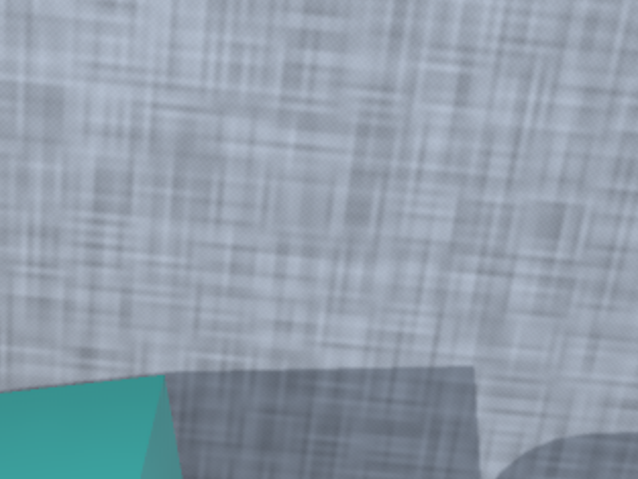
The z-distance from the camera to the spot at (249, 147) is 11 cm.
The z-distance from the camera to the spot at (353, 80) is 11 cm.
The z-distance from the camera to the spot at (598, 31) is 11 cm.
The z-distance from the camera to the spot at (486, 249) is 12 cm.
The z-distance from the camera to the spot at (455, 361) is 12 cm.
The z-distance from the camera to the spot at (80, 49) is 11 cm.
